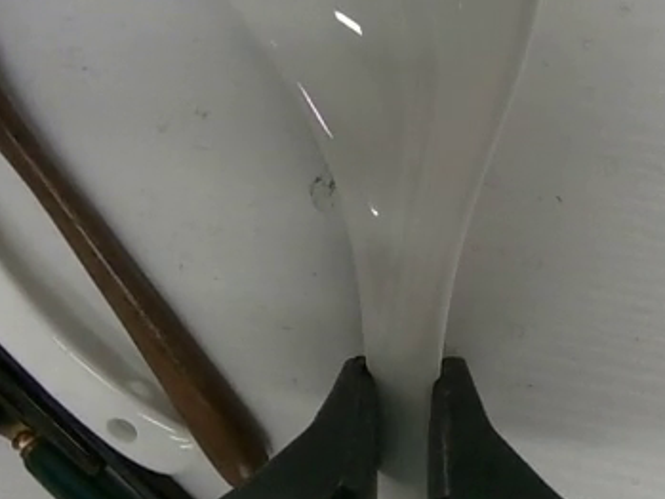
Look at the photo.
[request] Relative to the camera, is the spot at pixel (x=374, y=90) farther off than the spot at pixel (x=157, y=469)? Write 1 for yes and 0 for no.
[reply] 0
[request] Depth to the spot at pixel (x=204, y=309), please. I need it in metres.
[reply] The camera is 0.163 metres from the spot at pixel (x=204, y=309).
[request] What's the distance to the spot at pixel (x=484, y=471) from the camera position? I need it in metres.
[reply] Depth: 0.086 metres.
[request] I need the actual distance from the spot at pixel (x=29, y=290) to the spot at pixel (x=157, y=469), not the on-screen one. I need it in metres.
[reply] Best guess: 0.049 metres.
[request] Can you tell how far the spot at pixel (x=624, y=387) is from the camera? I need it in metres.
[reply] 0.138 metres, roughly.
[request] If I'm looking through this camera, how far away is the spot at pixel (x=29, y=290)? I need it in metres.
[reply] Roughly 0.176 metres from the viewpoint.
